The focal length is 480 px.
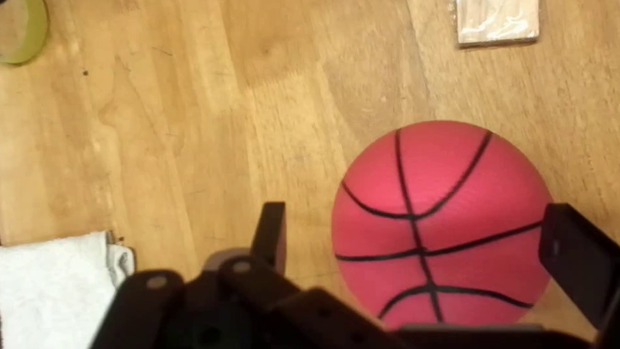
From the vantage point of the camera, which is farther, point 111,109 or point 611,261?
point 111,109

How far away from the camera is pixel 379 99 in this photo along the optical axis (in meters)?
0.366

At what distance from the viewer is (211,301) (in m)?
0.113

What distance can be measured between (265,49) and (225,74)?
0.139 feet

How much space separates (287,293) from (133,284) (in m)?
0.035

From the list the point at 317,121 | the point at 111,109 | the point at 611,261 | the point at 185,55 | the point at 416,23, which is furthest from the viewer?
the point at 111,109

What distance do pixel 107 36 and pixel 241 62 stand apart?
5.49 inches

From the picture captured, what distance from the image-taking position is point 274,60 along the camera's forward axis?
39.2cm

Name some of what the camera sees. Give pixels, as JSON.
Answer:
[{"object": "yellow-green ring", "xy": [36, 23]}, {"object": "ball", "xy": [440, 222]}]

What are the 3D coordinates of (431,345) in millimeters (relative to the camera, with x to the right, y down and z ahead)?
(23, 32, 92)

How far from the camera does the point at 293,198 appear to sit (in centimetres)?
39.5

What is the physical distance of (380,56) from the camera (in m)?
0.363

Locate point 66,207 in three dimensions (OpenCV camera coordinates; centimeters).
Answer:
(-23.6, 3.1, 47.2)

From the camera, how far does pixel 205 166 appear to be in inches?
16.52

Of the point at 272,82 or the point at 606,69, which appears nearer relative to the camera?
the point at 606,69

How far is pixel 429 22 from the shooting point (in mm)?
349

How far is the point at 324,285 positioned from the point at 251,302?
0.972 feet

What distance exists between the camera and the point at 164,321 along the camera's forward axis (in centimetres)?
9.9
